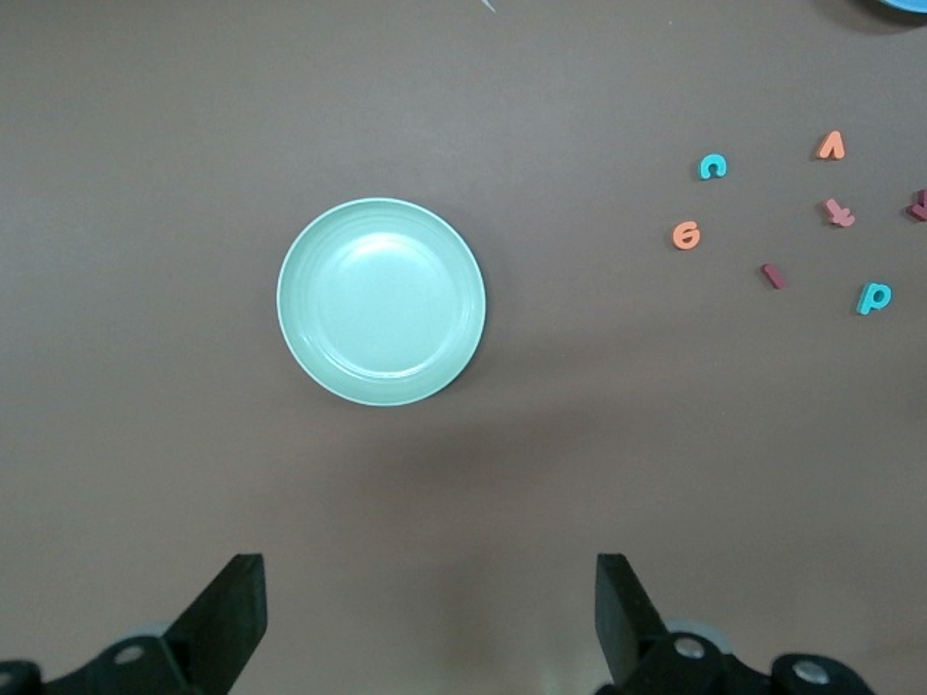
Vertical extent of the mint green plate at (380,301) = 19 millimetres
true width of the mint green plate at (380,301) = 196 millimetres
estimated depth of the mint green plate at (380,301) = 548 millimetres
